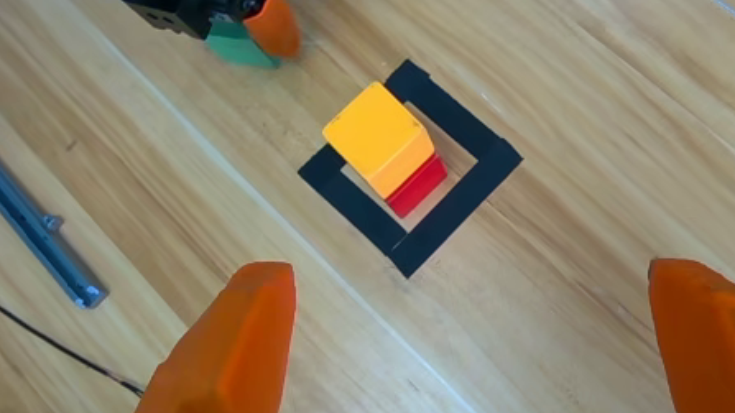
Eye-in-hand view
3 cm of clearance, enough for the yellow cube at (x=375, y=134)? Return a boolean.
False

Please tell me the depth of the yellow cube at (x=375, y=134) as seen from the camera. In centimetres, please. Leave out the unit.
32.6

